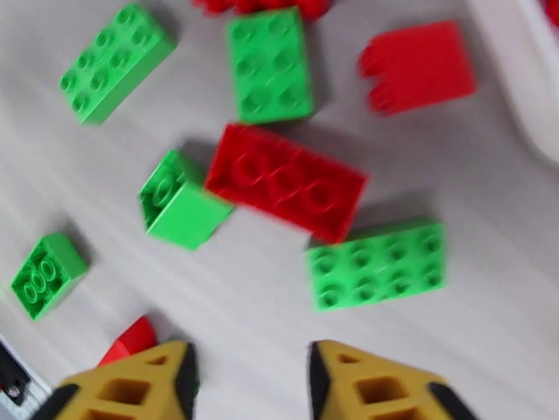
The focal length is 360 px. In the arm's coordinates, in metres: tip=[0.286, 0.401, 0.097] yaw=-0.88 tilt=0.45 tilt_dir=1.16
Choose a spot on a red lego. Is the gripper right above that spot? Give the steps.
Red lego: pixel (264, 171)
Where the gripper would land: (300, 266)
Offset right in the picture ≈ -0.014 m
Offset up in the picture ≈ 0.048 m
Picture right, in the arm's axes = (cos(yaw), sin(yaw)) = (cos(-0.88), sin(-0.88)) = (0.637, -0.771)
Picture up, in the arm's axes = (-sin(yaw), cos(yaw)) = (0.771, 0.637)
Move = offset right × picture right + offset up × picture up = -0.014 × (0.637, -0.771) + 0.048 × (0.771, 0.637) = (0.028, 0.041) m
New position = tip + move = (0.286, 0.401) + (0.028, 0.041) = (0.314, 0.442) m
Length of the move = √(0.028² + 0.041²) = 0.050 m
Lined up (within 0.02 m)? 0.050 ≥ 0.02, so no
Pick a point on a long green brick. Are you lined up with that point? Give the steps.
Long green brick: pixel (395, 261)
Where the gripper would land: (300, 266)
Offset right in the picture ≈ 0.042 m
Offset up in the picture ≈ 0.010 m
Picture right, in the arm's axes = (cos(yaw), sin(yaw)) = (cos(-0.88), sin(-0.88)) = (0.637, -0.771)
Picture up, in the arm's axes = (-sin(yaw), cos(yaw)) = (0.771, 0.637)
Move = offset right × picture right + offset up × picture up = 0.042 × (0.637, -0.771) + 0.010 × (0.771, 0.637) = (0.034, -0.026) m
New position = tip + move = (0.286, 0.401) + (0.034, -0.026) = (0.320, 0.375) m
Length of the move = √(0.034² + (-0.026)²) = 0.043 m
Lined up (within 0.02 m)? 0.043 ≥ 0.02, so no
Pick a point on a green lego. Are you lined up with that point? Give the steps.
Green lego: pixel (132, 44)
Where the gripper would land: (300, 266)
Offset right in the picture ≈ -0.078 m
Offset up in the picture ≈ 0.110 m
Picture right, in the arm's axes = (cos(yaw), sin(yaw)) = (cos(-0.88), sin(-0.88)) = (0.637, -0.771)
Picture up, in the arm's axes = (-sin(yaw), cos(yaw)) = (0.771, 0.637)
Move = offset right × picture right + offset up × picture up = -0.078 × (0.637, -0.771) + 0.110 × (0.771, 0.637) = (0.035, 0.130) m
New position = tip + move = (0.286, 0.401) + (0.035, 0.130) = (0.321, 0.531) m
Length of the move = √(0.035² + 0.130²) = 0.135 m
Lined up (within 0.02 m)? 0.135 ≥ 0.02, so no
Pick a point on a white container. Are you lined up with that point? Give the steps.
White container: pixel (549, 76)
Where the gripper would land: (300, 266)
Offset right in the picture ≈ 0.092 m
Offset up in the picture ≈ 0.083 m
Picture right, in the arm's axes = (cos(yaw), sin(yaw)) = (cos(-0.88), sin(-0.88)) = (0.637, -0.771)
Picture up, in the arm's axes = (-sin(yaw), cos(yaw)) = (0.771, 0.637)
Move = offset right × picture right + offset up × picture up = 0.092 × (0.637, -0.771) + 0.083 × (0.771, 0.637) = (0.123, -0.018) m
New position = tip + move = (0.286, 0.401) + (0.123, -0.018) = (0.409, 0.383) m
Length of the move = √(0.123² + (-0.018)²) = 0.124 m
Lined up (within 0.02 m)? 0.124 ≥ 0.02, so no
